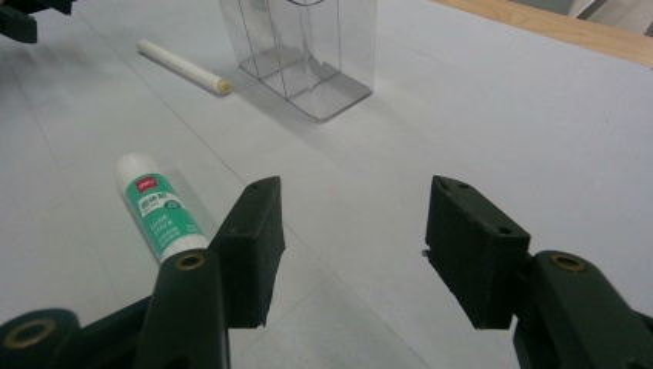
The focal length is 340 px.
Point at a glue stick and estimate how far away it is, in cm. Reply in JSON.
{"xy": [157, 208], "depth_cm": 17.8}
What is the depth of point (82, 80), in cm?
32.3
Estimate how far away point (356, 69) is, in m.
0.24
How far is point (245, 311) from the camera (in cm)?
7.4
